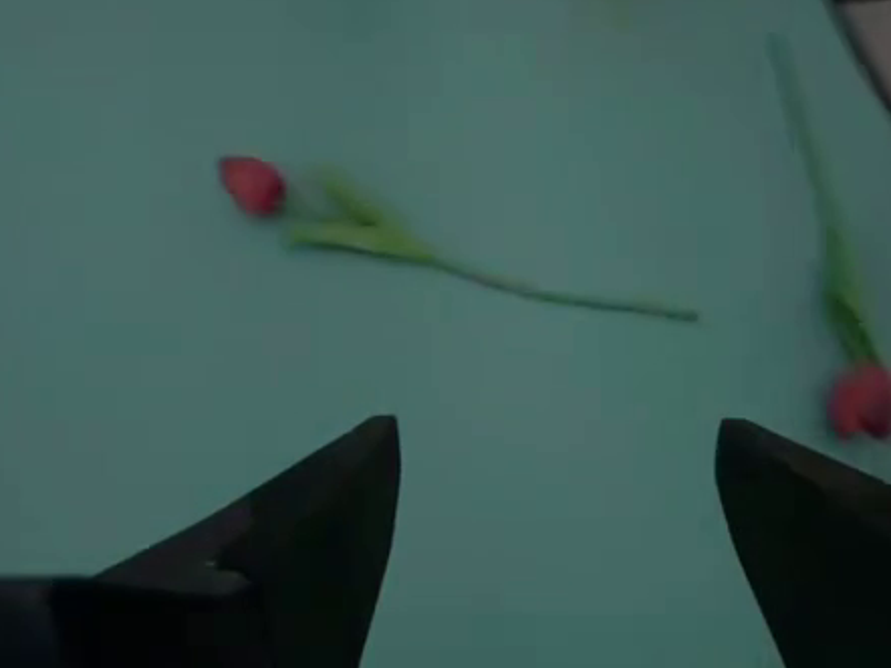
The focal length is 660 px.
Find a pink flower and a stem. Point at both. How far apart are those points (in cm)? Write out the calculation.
Pink flower: pixel (250, 178), depth ≈ 43.0 cm
Stem: pixel (569, 299), depth ≈ 42.9 cm
Offset across the image ≈ 22.5 cm
Depth offset = 43.0 - 42.9 = 0.1 cm
Straight-line distance = √(offset across the image² + depth offset²) = √(22.5² + 0.1²) = 22.5 cm
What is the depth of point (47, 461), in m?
0.383
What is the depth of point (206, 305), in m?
0.425
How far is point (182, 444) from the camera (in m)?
0.388
